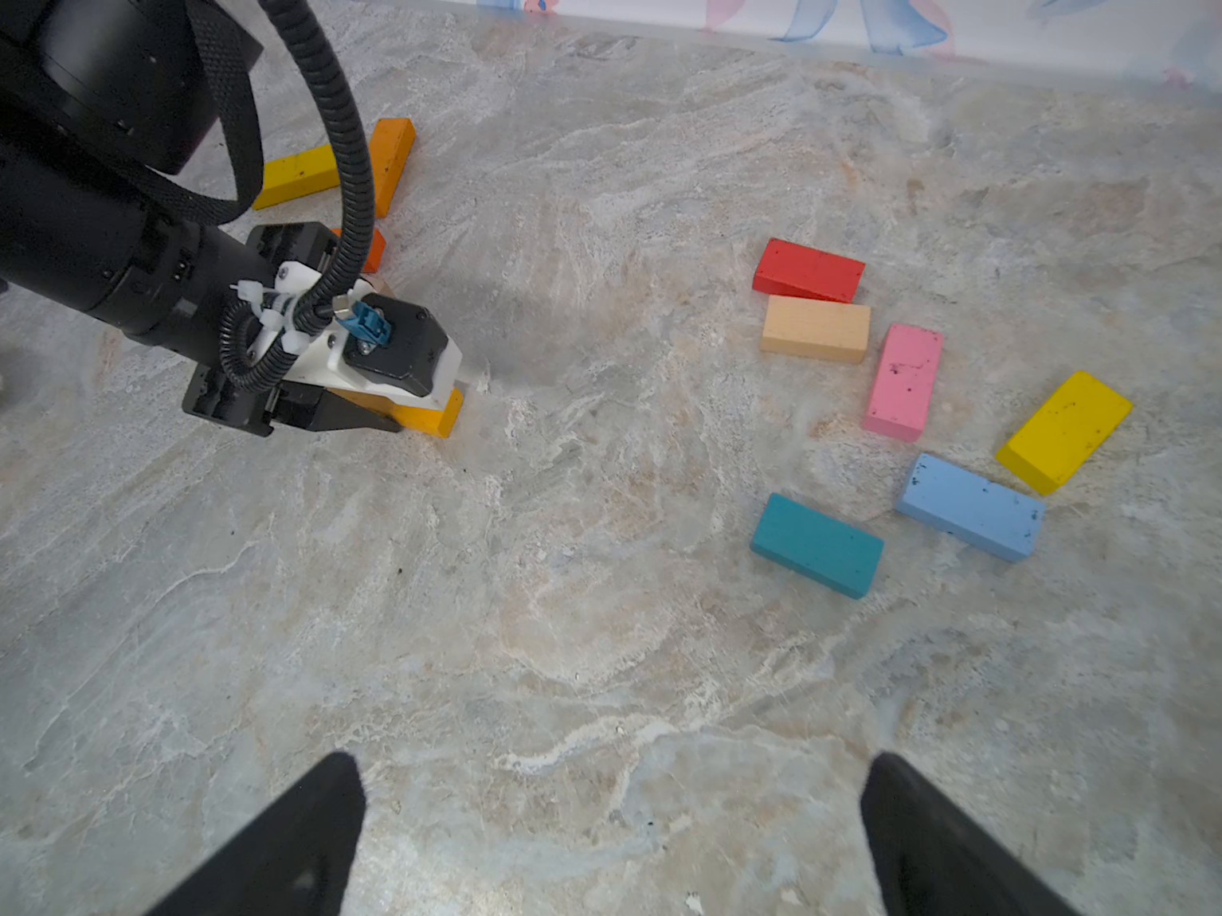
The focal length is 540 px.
Would you mind estimating how wide the peach block near (816, 328) is? Answer: 3.3 centimetres.
How far does the peach block near (816, 328) extend at its longest? Answer: 6.1 centimetres.
Straight-line distance, the red block near (808, 272) to the blue block near (971, 507)? Answer: 16.0 centimetres.
which is nearer, the peach block near (816, 328) or the teal block near (816, 543) Answer: The teal block.
How long is the short yellow block near (1063, 432) in actual size? Answer: 6.6 centimetres.
Which one is more distant from the lens: the short yellow block near (1063, 432) or the red block near (808, 272)? Answer: The red block.
If you measured the pink block near (903, 380) with a tape, what would you get along its longest side? Answer: 6.5 centimetres.
